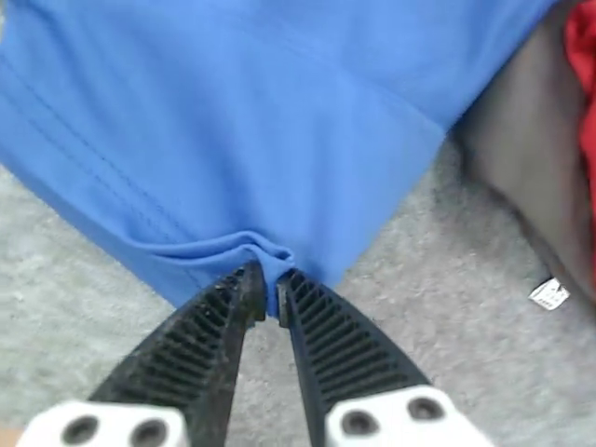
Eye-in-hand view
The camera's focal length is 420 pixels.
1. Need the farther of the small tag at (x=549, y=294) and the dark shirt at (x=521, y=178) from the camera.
The small tag
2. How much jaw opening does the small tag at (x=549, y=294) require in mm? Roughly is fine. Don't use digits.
Fourteen millimetres
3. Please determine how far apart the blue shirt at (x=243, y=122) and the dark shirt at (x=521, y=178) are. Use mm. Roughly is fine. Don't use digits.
Ninety-five millimetres
